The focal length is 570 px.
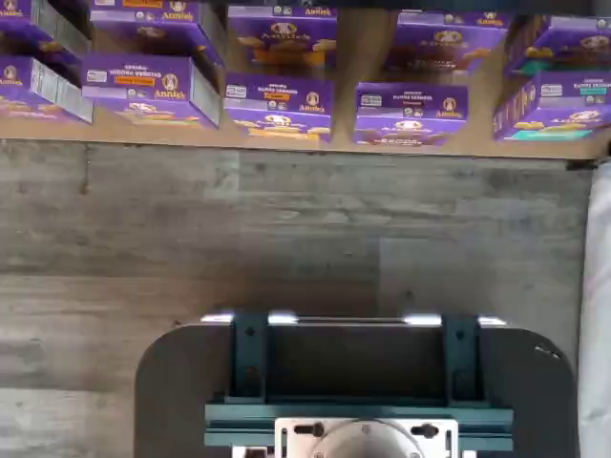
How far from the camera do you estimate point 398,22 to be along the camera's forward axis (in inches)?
28.37

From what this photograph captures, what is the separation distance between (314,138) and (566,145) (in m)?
0.402

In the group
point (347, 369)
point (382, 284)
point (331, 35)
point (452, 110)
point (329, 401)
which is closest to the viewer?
point (329, 401)

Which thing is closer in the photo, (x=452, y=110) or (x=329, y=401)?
(x=329, y=401)

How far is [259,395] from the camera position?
625mm

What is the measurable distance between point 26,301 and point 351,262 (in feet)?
1.892

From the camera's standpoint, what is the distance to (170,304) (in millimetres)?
1013

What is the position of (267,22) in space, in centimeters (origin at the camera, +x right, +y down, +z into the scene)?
(-5.9, -27.9, 74.4)

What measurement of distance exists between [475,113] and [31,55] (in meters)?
0.692

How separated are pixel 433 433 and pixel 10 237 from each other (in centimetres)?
80.7

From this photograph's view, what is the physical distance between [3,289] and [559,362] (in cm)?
90.4

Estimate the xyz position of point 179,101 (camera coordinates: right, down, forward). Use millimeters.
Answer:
(-170, -176, 737)

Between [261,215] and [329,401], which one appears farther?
[261,215]

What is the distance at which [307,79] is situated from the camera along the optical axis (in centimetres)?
72.5

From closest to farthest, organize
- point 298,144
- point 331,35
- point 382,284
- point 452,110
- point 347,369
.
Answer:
point 347,369 < point 452,110 < point 331,35 < point 298,144 < point 382,284

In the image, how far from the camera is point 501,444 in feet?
1.989

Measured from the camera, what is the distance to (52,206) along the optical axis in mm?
1014

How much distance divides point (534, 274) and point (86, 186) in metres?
0.789

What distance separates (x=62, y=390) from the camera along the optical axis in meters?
1.020

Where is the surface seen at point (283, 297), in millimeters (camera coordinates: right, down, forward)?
(-53, 101, 1005)

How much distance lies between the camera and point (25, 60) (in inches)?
28.65

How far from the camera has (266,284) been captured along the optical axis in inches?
39.58

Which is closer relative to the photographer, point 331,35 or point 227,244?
point 331,35
